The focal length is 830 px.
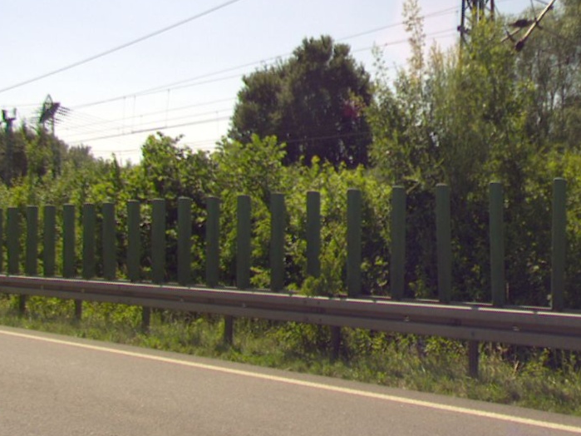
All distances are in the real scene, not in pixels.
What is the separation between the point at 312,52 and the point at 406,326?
50.3 m

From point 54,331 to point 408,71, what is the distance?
6.59 metres

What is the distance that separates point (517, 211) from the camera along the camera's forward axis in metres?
11.3

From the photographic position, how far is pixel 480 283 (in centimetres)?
1091

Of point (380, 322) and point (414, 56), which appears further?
point (414, 56)

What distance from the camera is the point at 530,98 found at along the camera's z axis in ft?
37.9

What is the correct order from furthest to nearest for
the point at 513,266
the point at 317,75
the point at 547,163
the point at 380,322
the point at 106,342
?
the point at 317,75, the point at 547,163, the point at 106,342, the point at 513,266, the point at 380,322

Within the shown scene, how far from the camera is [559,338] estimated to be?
23.4 ft

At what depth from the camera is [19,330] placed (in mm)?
13112

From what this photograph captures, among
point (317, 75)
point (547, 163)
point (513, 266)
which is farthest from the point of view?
point (317, 75)

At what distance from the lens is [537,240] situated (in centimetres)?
1053

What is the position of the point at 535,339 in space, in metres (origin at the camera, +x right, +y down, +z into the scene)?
(2.21, 1.05, 7.25)

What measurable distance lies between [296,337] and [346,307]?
144 inches

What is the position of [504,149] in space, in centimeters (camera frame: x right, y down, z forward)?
(309, -96, 1162)

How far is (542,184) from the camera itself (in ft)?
41.8

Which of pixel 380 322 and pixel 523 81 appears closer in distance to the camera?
pixel 380 322

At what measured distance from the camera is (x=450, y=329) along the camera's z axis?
796 centimetres

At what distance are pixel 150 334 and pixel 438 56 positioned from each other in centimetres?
598

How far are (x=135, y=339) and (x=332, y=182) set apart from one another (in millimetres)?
4296

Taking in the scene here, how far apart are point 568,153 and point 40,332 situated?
7973mm

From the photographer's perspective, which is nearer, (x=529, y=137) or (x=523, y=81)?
(x=523, y=81)

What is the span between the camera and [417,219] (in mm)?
11883

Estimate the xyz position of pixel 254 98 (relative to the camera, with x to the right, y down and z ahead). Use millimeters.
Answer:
(-2354, -8167, 58851)
